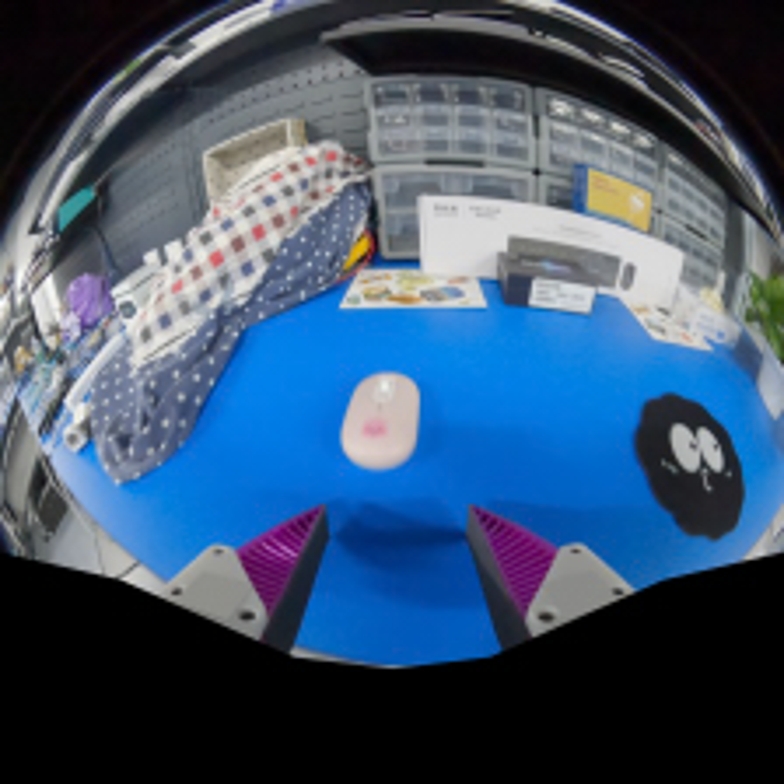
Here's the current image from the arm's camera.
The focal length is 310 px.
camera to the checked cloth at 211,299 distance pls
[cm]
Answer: 36.3 centimetres or so.
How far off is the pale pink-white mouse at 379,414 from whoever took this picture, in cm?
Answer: Approximately 23.6 centimetres.
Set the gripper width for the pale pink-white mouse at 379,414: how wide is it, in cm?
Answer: Roughly 5.8 centimetres.
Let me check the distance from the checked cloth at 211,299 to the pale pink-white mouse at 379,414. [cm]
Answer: Close to 31.3 centimetres.
